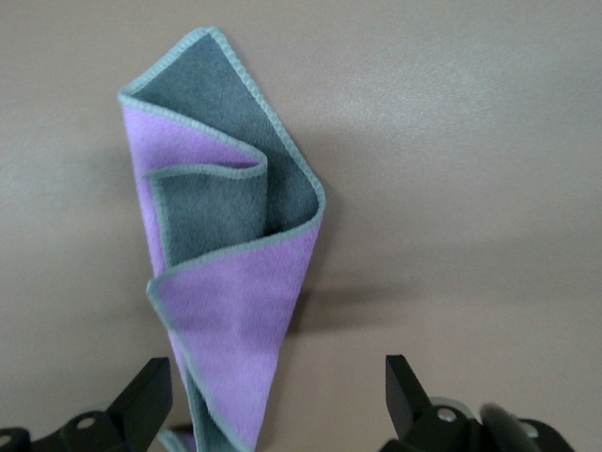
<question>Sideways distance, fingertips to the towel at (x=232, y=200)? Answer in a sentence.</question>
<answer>The lateral offset of the towel from the gripper fingertips is 0.029m left.</answer>
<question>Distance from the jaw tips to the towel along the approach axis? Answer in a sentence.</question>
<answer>The axial distance from the jaws to the towel is 0.054m.</answer>
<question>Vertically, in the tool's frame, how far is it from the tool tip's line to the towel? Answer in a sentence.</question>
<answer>On the wrist cam picture, the towel is away from where the fingers aim, vertically, by 0.070m up.</answer>
